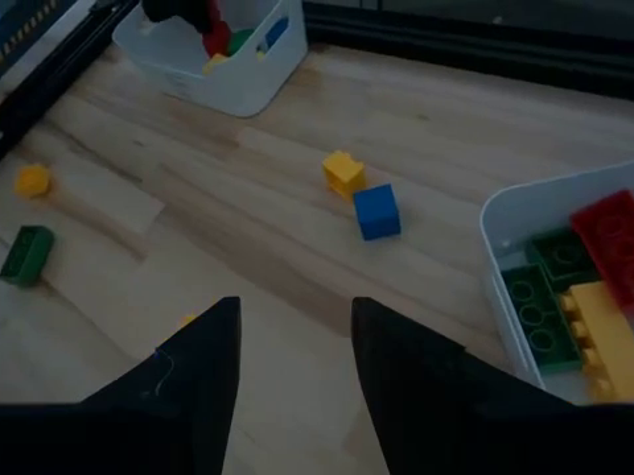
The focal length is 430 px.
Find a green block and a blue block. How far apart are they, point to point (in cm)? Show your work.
Green block: at (552, 345), depth ~ 24.7 cm
Blue block: at (377, 210), depth ~ 32.5 cm
Difference across the image ~ 11.7 cm
Depth difference = 32.5 - 24.7 = 7.8 cm
Distance = sqrt(difference across the image**2 + depth difference**2) = sqrt(11.7**2 + 7.8**2) = 14.1 cm
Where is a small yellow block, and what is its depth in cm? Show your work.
Location: (33, 180)
Edge pixels: (15, 181), (50, 181)
Size in pixels = 50 - 15 = 35 px
Actual size ~ 4.3 cm
Distance = focal length * actual size / size in pixels = 430 * 4.3 / 35 = 52.8 cm
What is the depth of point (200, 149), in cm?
46.8
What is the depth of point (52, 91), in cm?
61.5
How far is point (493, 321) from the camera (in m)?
0.289
